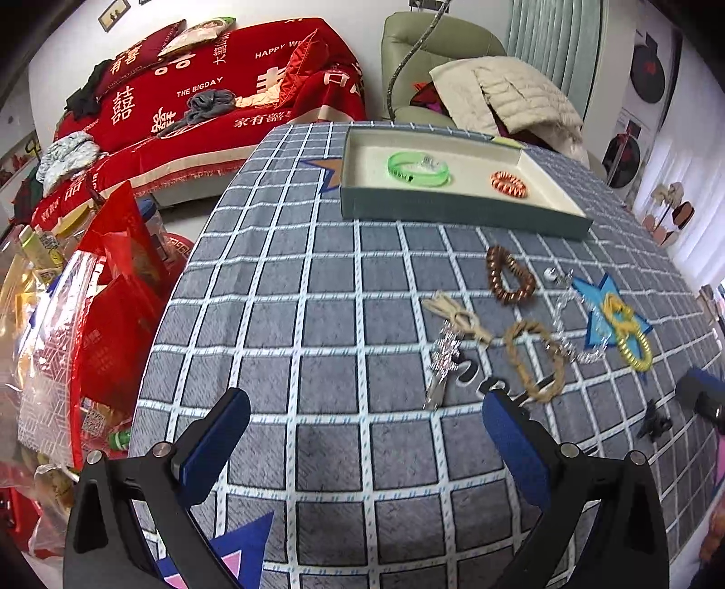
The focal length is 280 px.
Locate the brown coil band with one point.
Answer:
[510,281]

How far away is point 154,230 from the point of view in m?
0.414

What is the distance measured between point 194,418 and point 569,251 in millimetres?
370

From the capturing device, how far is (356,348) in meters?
0.171

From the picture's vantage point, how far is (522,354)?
16.9 cm

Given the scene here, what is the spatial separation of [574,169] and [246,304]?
710mm

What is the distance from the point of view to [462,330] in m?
0.178

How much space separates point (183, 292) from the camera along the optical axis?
194mm

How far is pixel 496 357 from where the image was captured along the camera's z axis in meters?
0.168

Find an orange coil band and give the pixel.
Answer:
(509,182)

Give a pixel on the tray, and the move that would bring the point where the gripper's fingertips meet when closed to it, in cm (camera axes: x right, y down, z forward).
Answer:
(453, 213), offset (8.4, -12.6, 11.4)

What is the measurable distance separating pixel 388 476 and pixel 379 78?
72.51 inches

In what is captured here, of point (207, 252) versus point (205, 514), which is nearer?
point (205, 514)

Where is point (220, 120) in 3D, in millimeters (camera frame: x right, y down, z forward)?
(-606, -794, 855)

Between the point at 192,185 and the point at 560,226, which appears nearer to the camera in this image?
the point at 560,226

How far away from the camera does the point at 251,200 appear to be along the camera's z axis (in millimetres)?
276

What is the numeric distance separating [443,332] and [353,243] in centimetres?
10.6

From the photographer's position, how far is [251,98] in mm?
1033

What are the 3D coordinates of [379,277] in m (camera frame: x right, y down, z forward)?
(0.010, -0.024, 0.208)

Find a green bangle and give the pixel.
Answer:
(418, 169)

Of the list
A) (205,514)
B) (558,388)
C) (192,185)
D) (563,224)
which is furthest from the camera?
(192,185)
